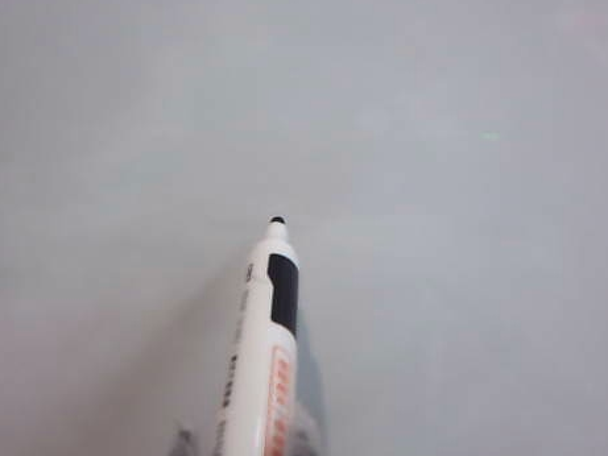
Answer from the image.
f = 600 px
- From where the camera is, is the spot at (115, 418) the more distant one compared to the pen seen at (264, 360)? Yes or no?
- Yes.
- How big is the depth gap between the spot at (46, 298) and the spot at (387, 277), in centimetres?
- Roughly 5.1 cm.
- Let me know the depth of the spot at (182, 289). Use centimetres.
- Roughly 28.1 cm.
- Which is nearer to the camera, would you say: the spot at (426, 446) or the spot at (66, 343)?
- The spot at (426, 446).
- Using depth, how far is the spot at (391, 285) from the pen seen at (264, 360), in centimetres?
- Roughly 13.6 cm.
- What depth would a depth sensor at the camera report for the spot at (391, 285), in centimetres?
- Roughly 25.3 cm.
